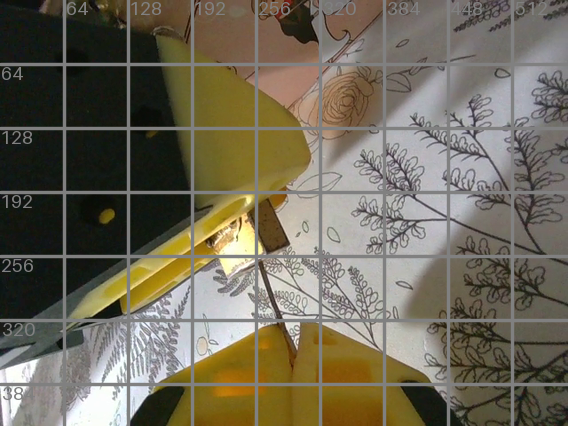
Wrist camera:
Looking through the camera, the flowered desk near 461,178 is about 0.089 m away.
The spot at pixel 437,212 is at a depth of 0.092 m.
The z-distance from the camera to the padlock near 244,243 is 0.088 m.
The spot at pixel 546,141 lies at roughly 0.078 m from the camera.
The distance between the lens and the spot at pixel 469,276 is 0.083 m.
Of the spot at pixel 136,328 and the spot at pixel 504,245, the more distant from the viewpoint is the spot at pixel 136,328.
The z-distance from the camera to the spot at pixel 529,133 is 0.081 m.
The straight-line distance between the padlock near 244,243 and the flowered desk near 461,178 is 0.059 m.
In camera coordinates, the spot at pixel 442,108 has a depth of 0.098 m.
